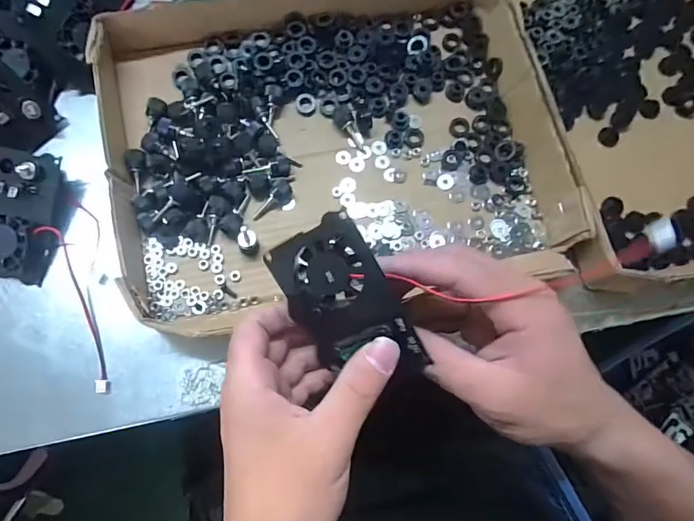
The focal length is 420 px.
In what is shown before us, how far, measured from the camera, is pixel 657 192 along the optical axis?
35.5cm

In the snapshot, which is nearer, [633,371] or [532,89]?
[532,89]

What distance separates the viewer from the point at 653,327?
33.48 inches

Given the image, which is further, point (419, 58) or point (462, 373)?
point (419, 58)

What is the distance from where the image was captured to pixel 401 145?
34.2 centimetres

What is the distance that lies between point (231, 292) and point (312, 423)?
0.448ft

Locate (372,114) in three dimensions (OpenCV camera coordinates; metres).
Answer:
(0.018, -0.114, 0.345)

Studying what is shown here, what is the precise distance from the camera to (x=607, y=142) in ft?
1.198

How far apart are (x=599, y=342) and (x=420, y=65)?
0.713 metres

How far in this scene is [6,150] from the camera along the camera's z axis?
0.283 meters

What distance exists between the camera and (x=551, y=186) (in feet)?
1.084

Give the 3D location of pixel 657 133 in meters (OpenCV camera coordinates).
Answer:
(0.244, -0.098, 0.368)

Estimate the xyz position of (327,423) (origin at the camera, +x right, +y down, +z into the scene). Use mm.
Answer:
(-9, 75, 187)

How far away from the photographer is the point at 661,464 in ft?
0.785

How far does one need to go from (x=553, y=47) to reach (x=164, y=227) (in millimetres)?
342

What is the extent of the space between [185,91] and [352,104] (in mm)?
129

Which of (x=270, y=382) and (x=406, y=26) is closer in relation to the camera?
(x=270, y=382)

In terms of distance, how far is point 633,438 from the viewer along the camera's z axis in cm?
23.8

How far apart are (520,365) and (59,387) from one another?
0.944ft

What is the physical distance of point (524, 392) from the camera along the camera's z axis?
21.2cm

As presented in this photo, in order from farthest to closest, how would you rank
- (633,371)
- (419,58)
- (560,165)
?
(633,371) → (419,58) → (560,165)

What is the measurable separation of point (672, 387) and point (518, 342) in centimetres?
86.8

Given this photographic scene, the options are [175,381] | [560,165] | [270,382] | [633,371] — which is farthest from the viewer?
[633,371]
